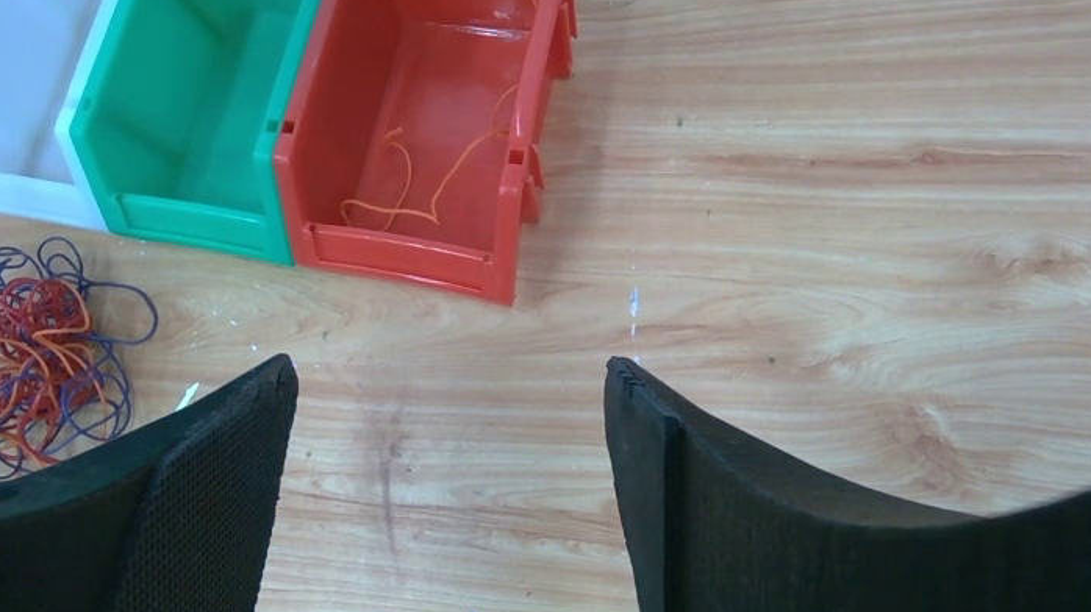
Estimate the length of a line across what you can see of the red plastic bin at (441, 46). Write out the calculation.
Real size: about 12.2 cm
Edges: (300, 69), (543, 116)
Apparent size = sqrt((543 - 300)^2 + (116 - 69)^2) = 248 px
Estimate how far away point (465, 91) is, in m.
0.39
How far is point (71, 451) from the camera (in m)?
0.39
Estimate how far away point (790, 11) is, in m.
0.37
